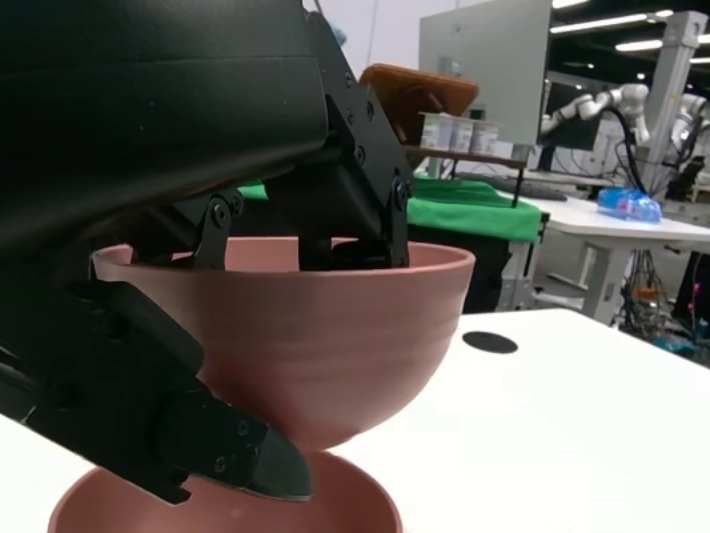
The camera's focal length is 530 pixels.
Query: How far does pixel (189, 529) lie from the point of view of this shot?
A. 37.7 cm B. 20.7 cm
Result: B. 20.7 cm
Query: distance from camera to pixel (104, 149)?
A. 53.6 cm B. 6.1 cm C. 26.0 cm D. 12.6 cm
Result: B. 6.1 cm
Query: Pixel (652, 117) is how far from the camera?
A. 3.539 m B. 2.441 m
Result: B. 2.441 m
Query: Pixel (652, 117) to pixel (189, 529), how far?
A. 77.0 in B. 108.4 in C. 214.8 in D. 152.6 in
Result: B. 108.4 in
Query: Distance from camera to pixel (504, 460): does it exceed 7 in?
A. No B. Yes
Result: B. Yes
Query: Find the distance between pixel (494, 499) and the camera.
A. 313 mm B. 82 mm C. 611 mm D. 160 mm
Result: A. 313 mm
